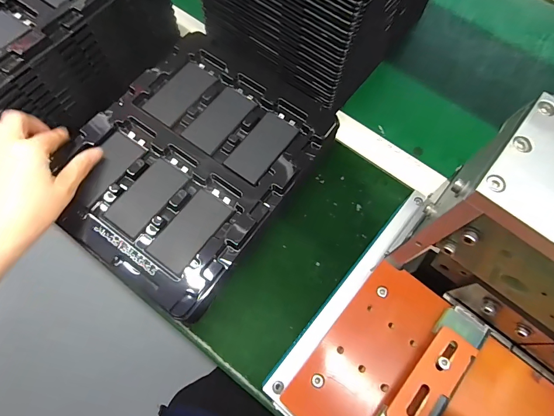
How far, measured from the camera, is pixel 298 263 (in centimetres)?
40.5

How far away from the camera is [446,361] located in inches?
10.05

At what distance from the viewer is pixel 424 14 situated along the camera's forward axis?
560 mm

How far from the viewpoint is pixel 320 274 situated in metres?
0.40

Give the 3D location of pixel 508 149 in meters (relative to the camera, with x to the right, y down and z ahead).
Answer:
(0.119, -0.030, 0.184)

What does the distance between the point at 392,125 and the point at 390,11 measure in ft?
0.45

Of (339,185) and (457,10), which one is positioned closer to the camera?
(339,185)

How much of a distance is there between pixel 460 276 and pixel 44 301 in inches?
32.91

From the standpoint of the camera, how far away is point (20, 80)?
0.35 meters

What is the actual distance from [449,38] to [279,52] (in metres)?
0.30

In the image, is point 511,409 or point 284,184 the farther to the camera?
point 284,184

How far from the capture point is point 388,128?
479 millimetres

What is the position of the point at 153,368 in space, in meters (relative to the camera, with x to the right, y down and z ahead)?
(-0.289, 0.376, 0.836)

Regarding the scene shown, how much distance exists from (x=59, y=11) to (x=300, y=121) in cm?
27.3

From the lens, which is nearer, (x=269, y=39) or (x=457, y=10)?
(x=269, y=39)

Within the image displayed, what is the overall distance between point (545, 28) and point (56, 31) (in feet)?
2.27

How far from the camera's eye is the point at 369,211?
0.43 meters

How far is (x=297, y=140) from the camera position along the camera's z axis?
394 mm

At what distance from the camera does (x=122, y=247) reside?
1.117 feet

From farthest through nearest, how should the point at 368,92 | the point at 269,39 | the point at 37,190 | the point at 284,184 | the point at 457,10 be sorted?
the point at 457,10, the point at 368,92, the point at 269,39, the point at 284,184, the point at 37,190

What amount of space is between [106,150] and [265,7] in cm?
23.4

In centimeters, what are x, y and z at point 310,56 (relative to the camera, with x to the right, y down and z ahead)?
(3.9, -17.6, 41.5)

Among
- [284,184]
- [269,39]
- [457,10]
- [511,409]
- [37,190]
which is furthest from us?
[457,10]
